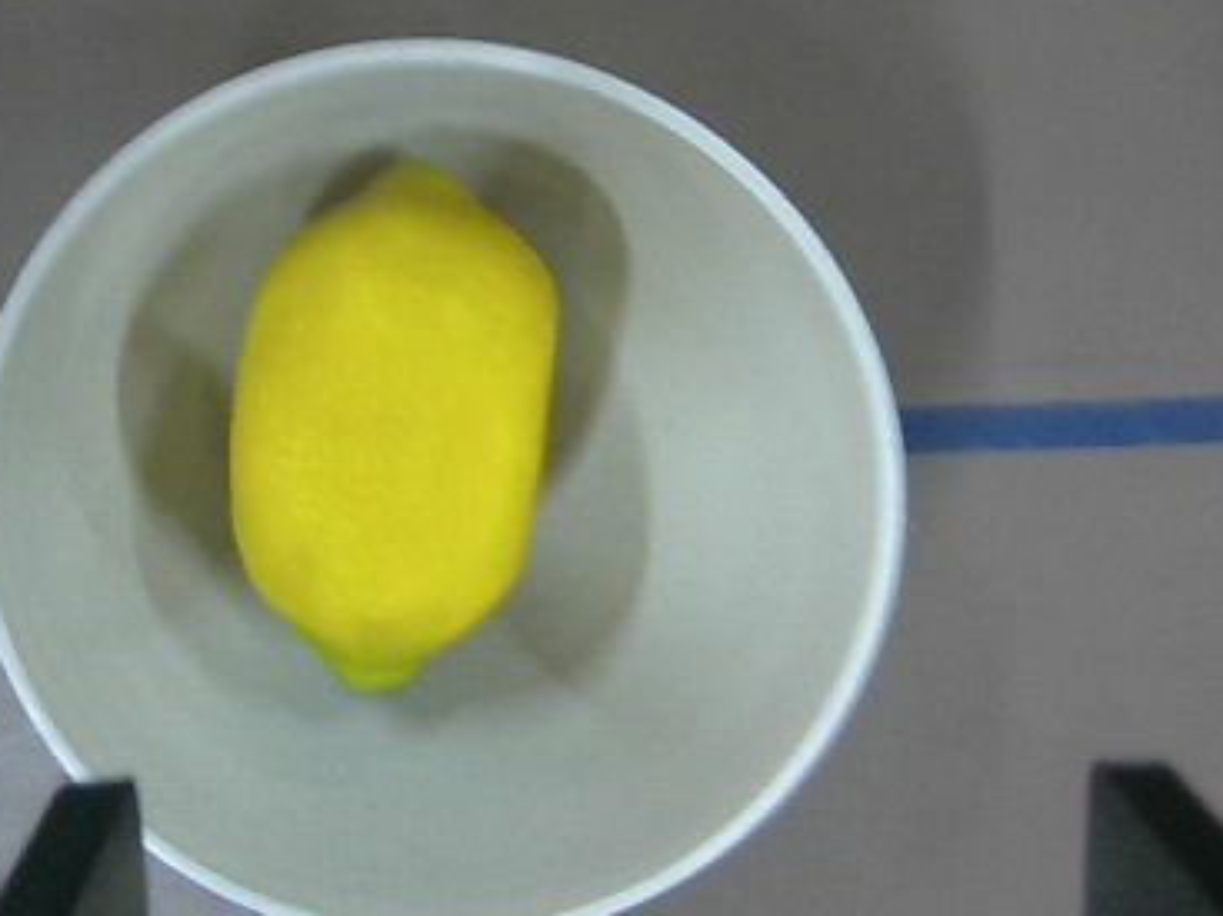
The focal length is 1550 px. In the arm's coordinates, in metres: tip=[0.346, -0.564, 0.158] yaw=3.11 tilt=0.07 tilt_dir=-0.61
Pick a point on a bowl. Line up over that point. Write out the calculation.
Bowl: at (671, 664)
Going straight down, the gripper lands at: (593, 470)
Error right in the image ≈ 0.014 m
Error up in the image ≈ -0.034 m
Image right, in the arm's axes = (cos(yaw), sin(yaw)) = (cos(3.11), sin(3.11)) = (-1.000, 0.032)
Image up, in the arm's axes = (-sin(yaw), cos(yaw)) = (-0.032, -1.000)
Move = error right × image right + error up × image up = 0.014 × (-1.000, 0.032) + (-0.034) × (-0.032, -1.000) = (-0.013, 0.034) m
Target = tip + move = (0.346, -0.564) + (-0.013, 0.034) = (0.333, -0.530) m
Distance to move = √((-0.013)² + 0.034²) = 0.036 m
Already lined up (within 0.02 m)? 0.036 ≥ 0.02, so no
